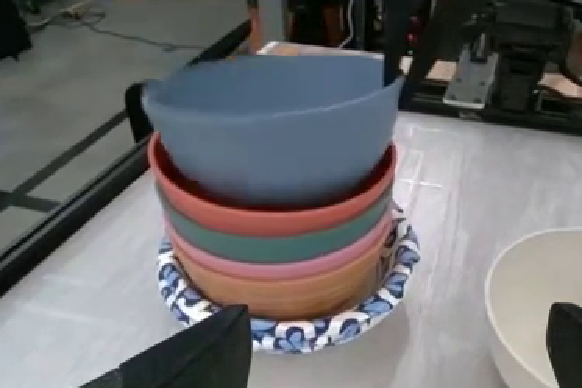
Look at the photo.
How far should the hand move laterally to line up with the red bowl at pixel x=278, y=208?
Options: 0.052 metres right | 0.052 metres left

0.052 metres left

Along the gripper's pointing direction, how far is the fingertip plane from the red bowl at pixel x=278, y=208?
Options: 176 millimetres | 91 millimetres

176 millimetres

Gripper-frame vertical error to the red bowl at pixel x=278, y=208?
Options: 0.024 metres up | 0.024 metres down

0.024 metres down

